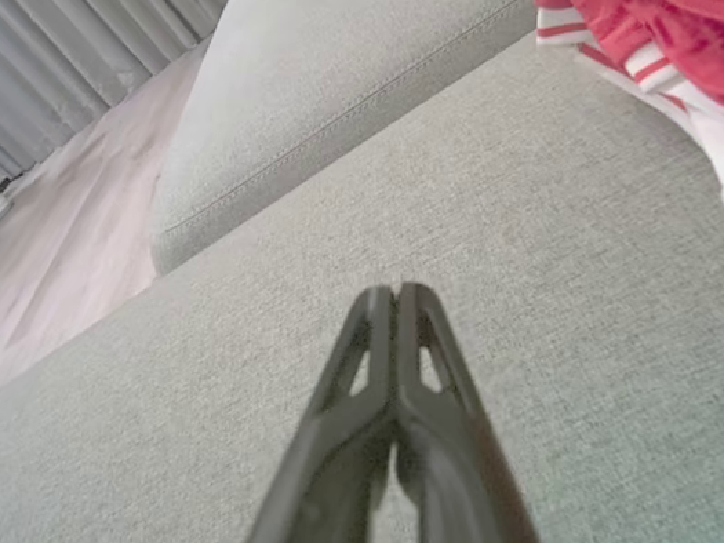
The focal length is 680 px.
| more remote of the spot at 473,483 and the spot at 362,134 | the spot at 362,134 |
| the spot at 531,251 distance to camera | 22 centimetres |
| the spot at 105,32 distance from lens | 351 centimetres |
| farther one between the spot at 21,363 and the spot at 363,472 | the spot at 21,363 |
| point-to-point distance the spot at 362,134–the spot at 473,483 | 54 centimetres |
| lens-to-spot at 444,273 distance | 24 centimetres |
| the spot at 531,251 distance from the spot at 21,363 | 170 centimetres |
